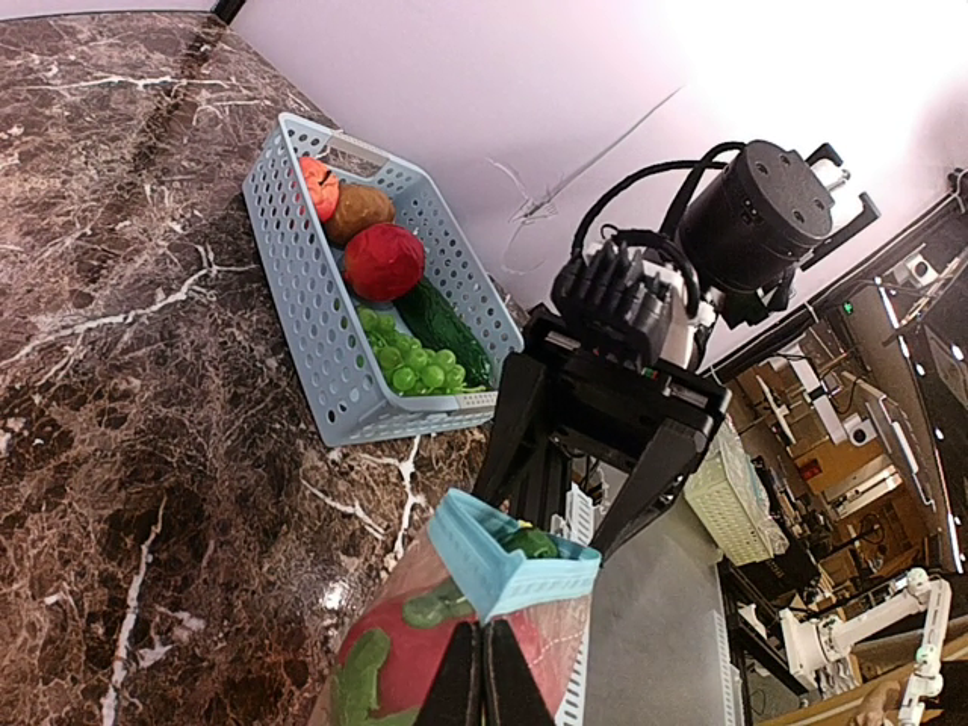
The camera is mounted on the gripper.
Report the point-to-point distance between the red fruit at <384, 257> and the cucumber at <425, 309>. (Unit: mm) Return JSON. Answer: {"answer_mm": 79}
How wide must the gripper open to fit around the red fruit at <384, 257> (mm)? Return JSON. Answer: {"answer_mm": 70}
